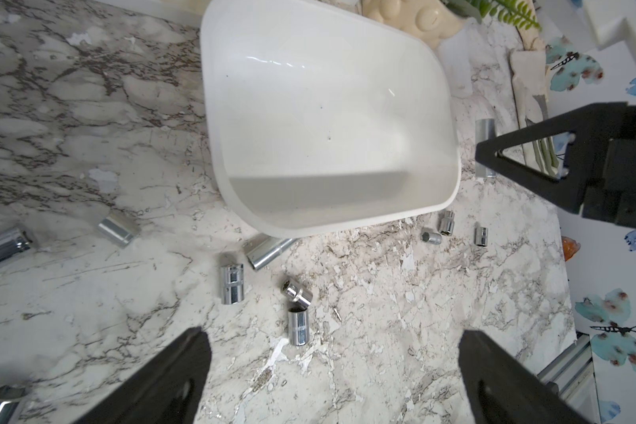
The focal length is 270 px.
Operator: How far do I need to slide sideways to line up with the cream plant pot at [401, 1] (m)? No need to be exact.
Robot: The lateral offset of the cream plant pot at [401, 1] from the gripper fingertips is 0.07 m to the right.
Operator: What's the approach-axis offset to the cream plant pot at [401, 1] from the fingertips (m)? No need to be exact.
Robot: Along where the gripper points, the separation between its tips and the cream plant pot at [401, 1] is 0.24 m.
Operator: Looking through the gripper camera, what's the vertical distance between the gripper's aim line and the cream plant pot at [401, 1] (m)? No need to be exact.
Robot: In the wrist camera image, the vertical offset of the cream plant pot at [401, 1] from the gripper's pointing line is 0.12 m up.
